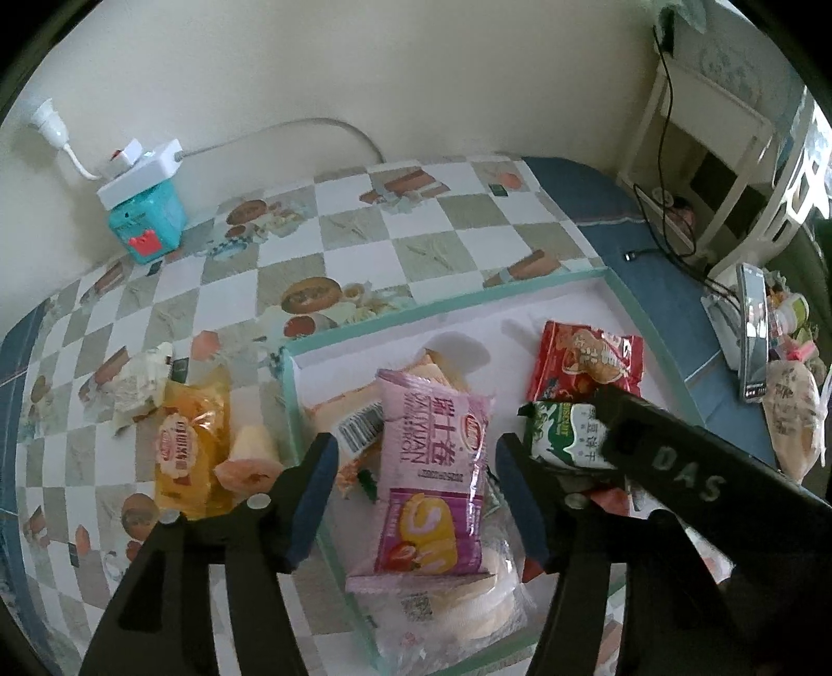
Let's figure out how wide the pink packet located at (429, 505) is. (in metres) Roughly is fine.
0.04 m
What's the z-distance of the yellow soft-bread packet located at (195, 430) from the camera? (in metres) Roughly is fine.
0.16 m
